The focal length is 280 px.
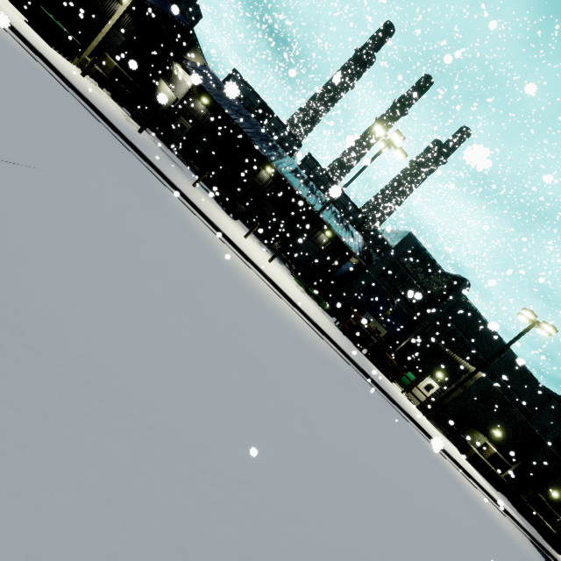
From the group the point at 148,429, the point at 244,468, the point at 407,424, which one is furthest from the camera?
the point at 407,424

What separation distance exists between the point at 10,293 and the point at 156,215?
17.6 feet

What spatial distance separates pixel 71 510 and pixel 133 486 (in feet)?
1.37

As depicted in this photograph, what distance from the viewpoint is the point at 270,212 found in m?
31.5

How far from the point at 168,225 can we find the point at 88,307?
4947mm

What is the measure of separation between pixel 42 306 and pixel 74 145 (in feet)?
19.0

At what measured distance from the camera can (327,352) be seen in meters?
11.3

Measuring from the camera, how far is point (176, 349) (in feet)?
11.9

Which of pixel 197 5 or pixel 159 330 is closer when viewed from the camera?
pixel 159 330

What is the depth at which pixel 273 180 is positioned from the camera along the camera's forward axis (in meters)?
30.6

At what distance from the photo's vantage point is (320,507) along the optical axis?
3494mm

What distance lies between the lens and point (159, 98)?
5.18 m

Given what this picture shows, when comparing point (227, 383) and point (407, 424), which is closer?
point (227, 383)

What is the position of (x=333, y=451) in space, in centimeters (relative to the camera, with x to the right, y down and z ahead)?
(94, 303, 495)

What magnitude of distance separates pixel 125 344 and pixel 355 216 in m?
34.8

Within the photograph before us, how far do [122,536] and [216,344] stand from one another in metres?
2.87

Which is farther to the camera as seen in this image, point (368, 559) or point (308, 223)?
point (308, 223)

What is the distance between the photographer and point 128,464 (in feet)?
6.86

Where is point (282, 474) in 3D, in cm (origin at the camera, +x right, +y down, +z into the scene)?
(3, 236, 340)

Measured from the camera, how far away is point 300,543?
2.81 metres

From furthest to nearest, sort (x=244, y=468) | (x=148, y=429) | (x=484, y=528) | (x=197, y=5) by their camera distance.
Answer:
(x=197, y=5) → (x=484, y=528) → (x=244, y=468) → (x=148, y=429)

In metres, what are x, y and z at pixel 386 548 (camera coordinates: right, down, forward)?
(1.49, 3.77, 3.95)

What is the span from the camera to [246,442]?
3328 mm
